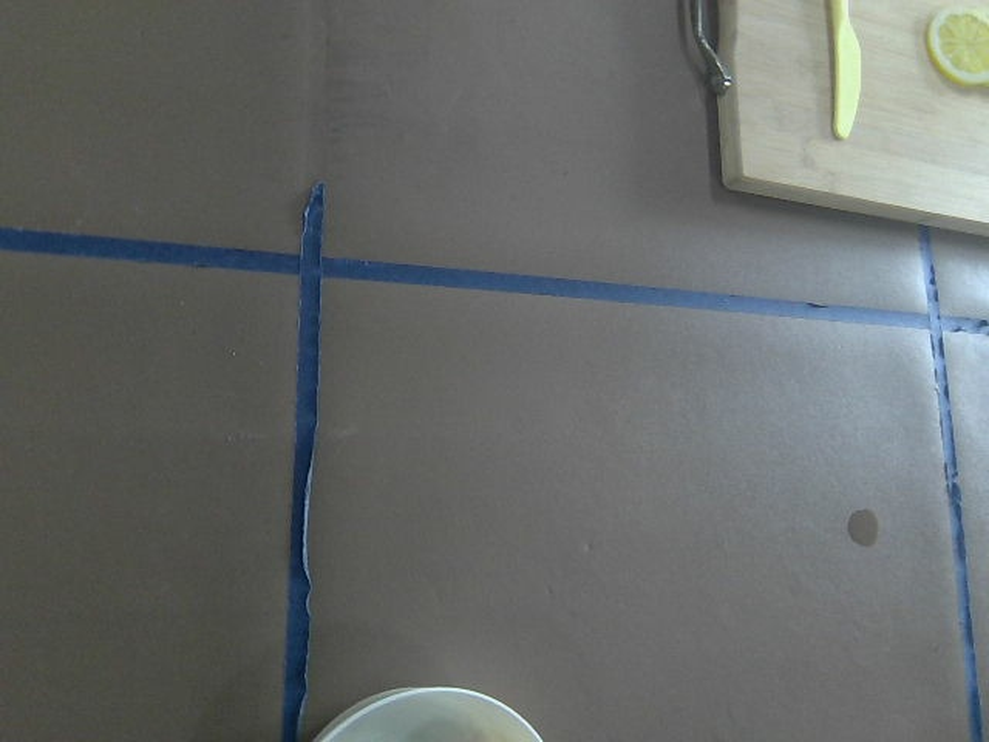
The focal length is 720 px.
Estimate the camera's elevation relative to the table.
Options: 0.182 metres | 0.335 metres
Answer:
0.335 metres
